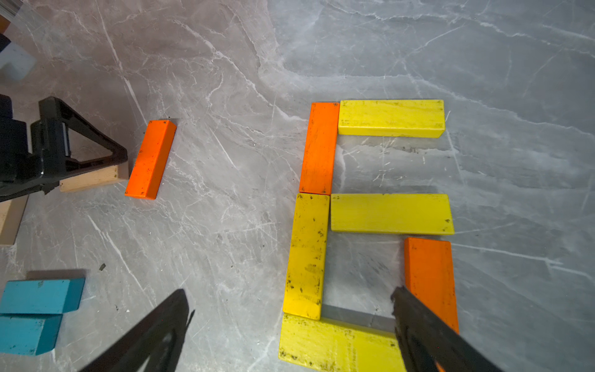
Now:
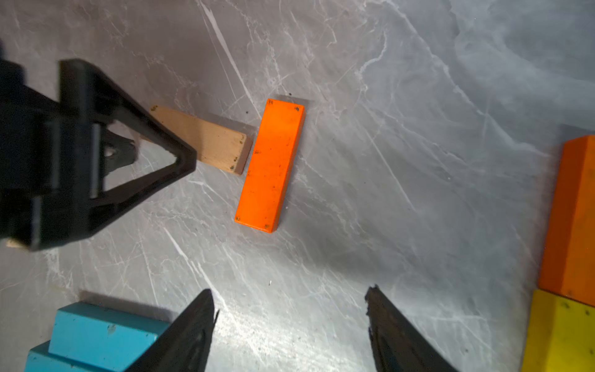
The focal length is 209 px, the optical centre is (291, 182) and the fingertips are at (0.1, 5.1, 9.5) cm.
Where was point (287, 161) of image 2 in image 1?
[157, 153]
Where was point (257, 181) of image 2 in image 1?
[139, 168]
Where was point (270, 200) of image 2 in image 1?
[145, 177]
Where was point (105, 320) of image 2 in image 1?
[38, 279]
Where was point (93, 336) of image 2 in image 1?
[28, 292]
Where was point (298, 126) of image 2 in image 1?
[165, 131]
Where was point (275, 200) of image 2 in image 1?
[148, 176]
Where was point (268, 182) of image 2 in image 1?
[145, 167]
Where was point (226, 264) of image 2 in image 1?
[124, 228]
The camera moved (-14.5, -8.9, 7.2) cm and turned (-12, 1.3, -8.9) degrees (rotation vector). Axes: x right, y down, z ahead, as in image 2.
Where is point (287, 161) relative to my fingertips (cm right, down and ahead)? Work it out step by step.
In image 1: (157, 153)
Lens distortion: small
Corrected for the turn = (157, 153) rotated by (12, -1.3, 8.9) degrees = (151, 83)
Parallax in x = 151 - 287 = -136 px
Pixels from centre = 151 - 291 = -140 px
Depth = (focal length * move right - pixels from centre * move ahead) / parallax = (209 * (-14.5) - (-140) * 7.2) / (-136) = (-3030.5 - (-1008)) / (-136) = -2022.5 / (-136) = 14.9 cm
Right of the camera ~ -0.2 cm
Down from the camera ~ -1.3 cm
Offset = (right, down, depth) - fingertips = (-0.2, -1.3, 14.9) - (0.1, 5.1, 9.5) = (-0.3, -6.4, 5.4) cm
Between the fingers? no
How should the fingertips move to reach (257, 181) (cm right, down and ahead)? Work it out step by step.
In image 1: (139, 168)
Lens distortion: small
Corrected for the turn = (139, 168) rotated by (12, -1.3, 8.9) degrees = (132, 96)
Parallax in x = 132 - 257 = -125 px
Pixels from centre = 132 - 291 = -159 px
Depth = (focal length * move right - pixels from centre * move ahead) / parallax = (209 * (-14.5) - (-159) * 7.2) / (-125) = (-3030.5 - (-1144.8)) / (-125) = -1885.7 / (-125) = 15.1 cm
Right of the camera = (x - centre x) * depth / focal length = (257 - 291) * 15.1 / 209 = -2.5 cm
Down from the camera = (y - centre y) * depth / focal length = (181 - 182) * 15.1 / 209 = -0.1 cm
Offset = (right, down, depth) - fingertips = (-2.5, -0.1, 15.1) - (0.1, 5.1, 9.5) = (-2.6, -5.2, 5.6) cm
Between the fingers? no
